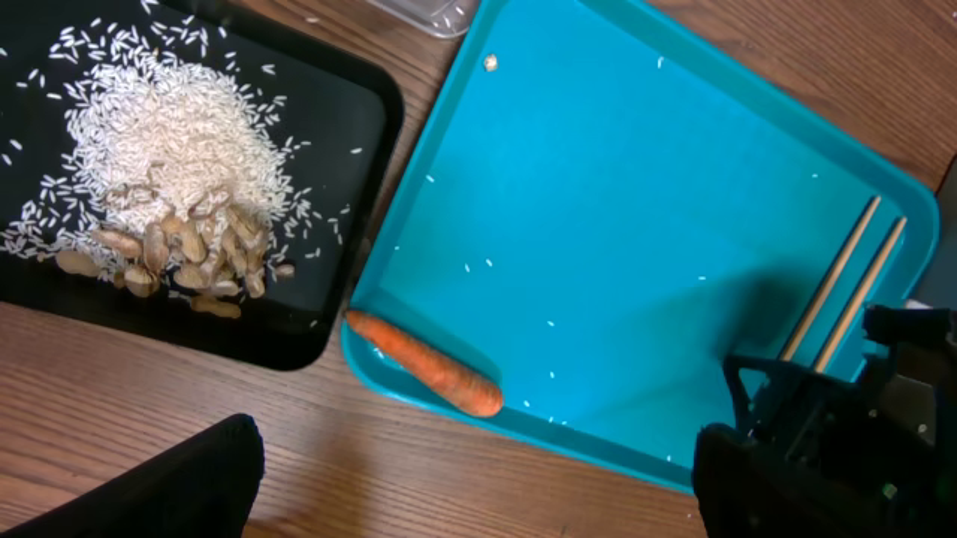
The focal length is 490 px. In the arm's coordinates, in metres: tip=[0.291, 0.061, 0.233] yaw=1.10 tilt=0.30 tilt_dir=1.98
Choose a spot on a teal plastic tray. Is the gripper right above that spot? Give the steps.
Teal plastic tray: at (633, 199)
Going straight down, the gripper lands at: (409, 242)
Error right in the picture ≈ 0.157 m
Error up in the picture ≈ 0.027 m
Picture right, in the arm's axes = (cos(yaw), sin(yaw)) = (cos(1.10), sin(1.10)) = (0.454, 0.891)
Picture up, in the arm's axes = (-sin(yaw), cos(yaw)) = (-0.891, 0.454)
Move = error right × picture right + error up × picture up = 0.157 × (0.454, 0.891) + 0.027 × (-0.891, 0.454) = (0.047, 0.152) m
Goal = tip + move = (0.291, 0.061) + (0.047, 0.152) = (0.338, 0.213) m
Length of the move = √(0.047² + 0.152²) = 0.159 m
Lined up (within 0.02 m)? 0.159 ≥ 0.02, so no
